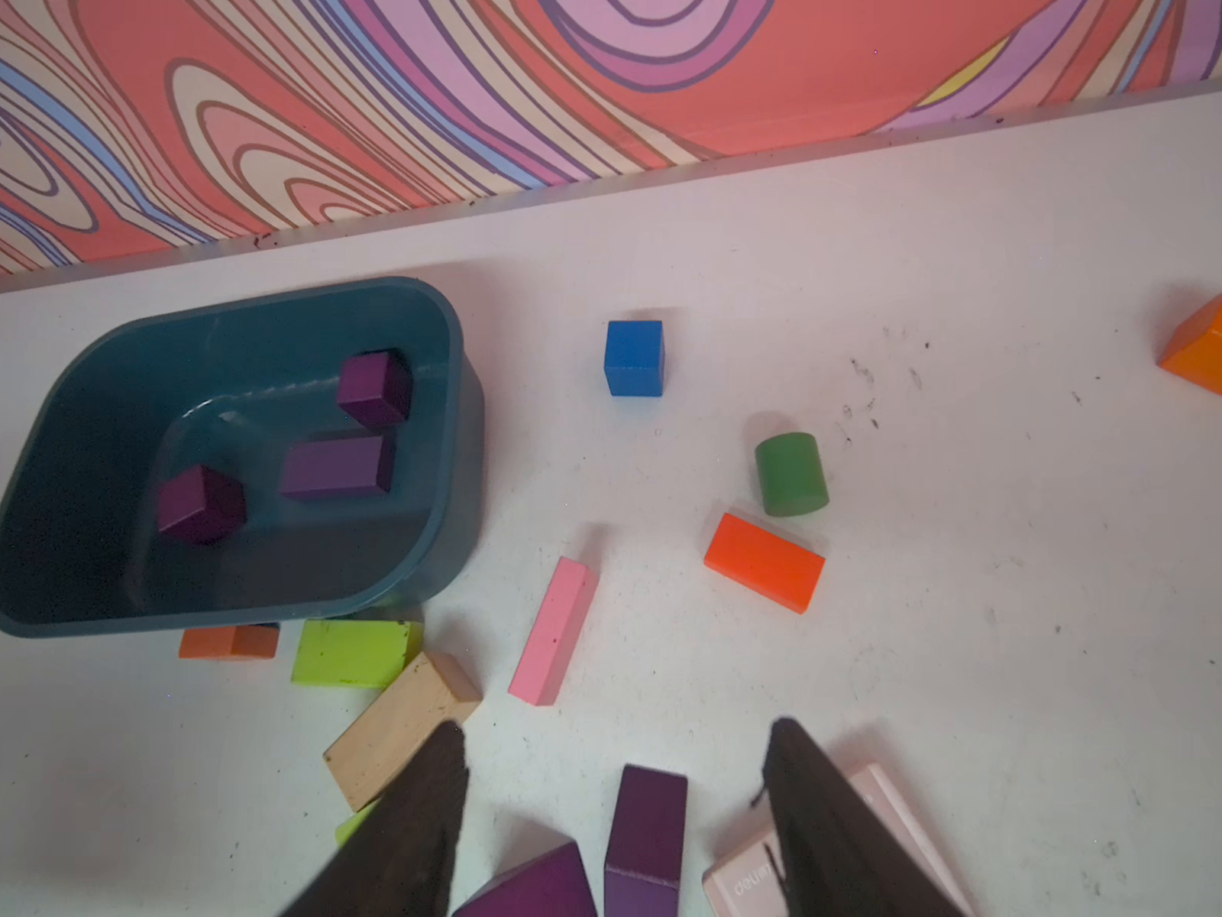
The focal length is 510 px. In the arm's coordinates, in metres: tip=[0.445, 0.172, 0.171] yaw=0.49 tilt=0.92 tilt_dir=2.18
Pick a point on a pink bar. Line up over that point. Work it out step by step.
Pink bar: at (573, 581)
Going straight down, the gripper lands at: (668, 734)
Error right in the image ≈ -0.040 m
Error up in the image ≈ 0.060 m
Image right, in the arm's axes = (cos(yaw), sin(yaw)) = (cos(0.49), sin(0.49)) = (0.882, 0.471)
Image up, in the arm's axes = (-sin(yaw), cos(yaw)) = (-0.471, 0.882)
Move = error right × image right + error up × image up = -0.040 × (0.882, 0.471) + 0.060 × (-0.471, 0.882) = (-0.064, 0.034) m
Target = tip + move = (0.445, 0.172) + (-0.064, 0.034) = (0.381, 0.206) m
Length of the move = √((-0.064)² + 0.034²) = 0.072 m
Already lined up (within 0.02 m)? 0.072 ≥ 0.02, so no
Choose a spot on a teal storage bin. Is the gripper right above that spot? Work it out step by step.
Teal storage bin: at (212, 387)
Going straight down, the gripper lands at: (668, 734)
Error right in the image ≈ -0.290 m
Error up in the image ≈ 0.189 m
Image right, in the arm's axes = (cos(yaw), sin(yaw)) = (cos(0.49), sin(0.49)) = (0.882, 0.471)
Image up, in the arm's axes = (-sin(yaw), cos(yaw)) = (-0.471, 0.882)
Move = error right × image right + error up × image up = -0.290 × (0.882, 0.471) + 0.189 × (-0.471, 0.882) = (-0.345, 0.030) m
Target = tip + move = (0.445, 0.172) + (-0.345, 0.030) = (0.100, 0.202) m
Length of the move = √((-0.345)² + 0.030²) = 0.346 m
Lined up (within 0.02 m)? 0.346 ≥ 0.02, so no
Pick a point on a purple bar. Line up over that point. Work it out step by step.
Purple bar: at (329, 469)
Going straight down, the gripper lands at: (668, 734)
Error right in the image ≈ -0.189 m
Error up in the image ≈ 0.127 m
Image right, in the arm's axes = (cos(yaw), sin(yaw)) = (cos(0.49), sin(0.49)) = (0.882, 0.471)
Image up, in the arm's axes = (-sin(yaw), cos(yaw)) = (-0.471, 0.882)
Move = error right × image right + error up × image up = -0.189 × (0.882, 0.471) + 0.127 × (-0.471, 0.882) = (-0.227, 0.023) m
Target = tip + move = (0.445, 0.172) + (-0.227, 0.023) = (0.218, 0.195) m
Length of the move = √((-0.227)² + 0.023²) = 0.228 m
Already lined up (within 0.02 m)? 0.228 ≥ 0.02, so no
